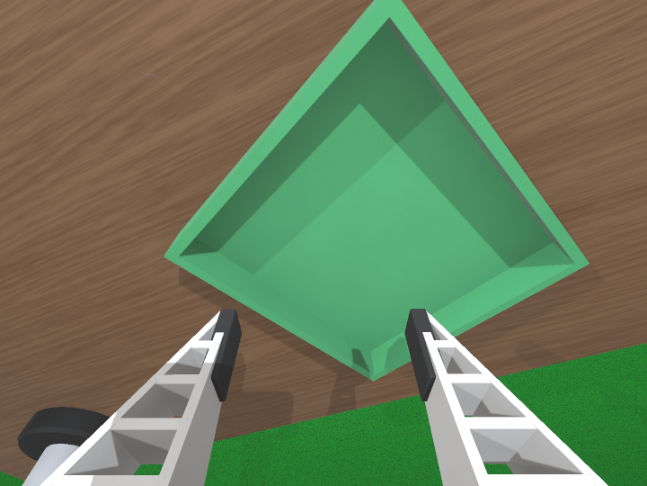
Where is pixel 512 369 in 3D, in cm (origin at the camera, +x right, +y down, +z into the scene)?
(15.1, 10.1, 25.6)

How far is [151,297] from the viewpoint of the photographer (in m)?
0.208

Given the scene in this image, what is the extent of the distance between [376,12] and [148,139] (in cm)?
11.2

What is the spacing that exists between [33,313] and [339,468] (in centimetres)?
213.2

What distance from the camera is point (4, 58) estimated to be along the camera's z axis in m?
0.130

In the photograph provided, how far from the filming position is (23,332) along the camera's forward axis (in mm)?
228

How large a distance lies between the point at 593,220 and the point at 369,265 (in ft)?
0.408

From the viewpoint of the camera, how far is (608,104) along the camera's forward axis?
141 millimetres

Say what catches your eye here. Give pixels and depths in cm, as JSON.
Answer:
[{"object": "tray", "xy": [377, 205], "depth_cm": 16.6}]

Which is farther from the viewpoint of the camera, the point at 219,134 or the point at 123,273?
the point at 123,273

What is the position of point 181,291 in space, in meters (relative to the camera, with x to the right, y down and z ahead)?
(-0.091, 0.031, 0.205)

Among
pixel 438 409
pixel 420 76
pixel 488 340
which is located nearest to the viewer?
pixel 438 409

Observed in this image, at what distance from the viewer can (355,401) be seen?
0.283 m

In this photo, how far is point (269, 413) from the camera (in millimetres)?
294

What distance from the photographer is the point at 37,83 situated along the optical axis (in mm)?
135

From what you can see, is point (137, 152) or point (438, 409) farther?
point (137, 152)

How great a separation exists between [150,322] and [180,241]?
10.1cm

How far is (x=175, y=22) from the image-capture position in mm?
123
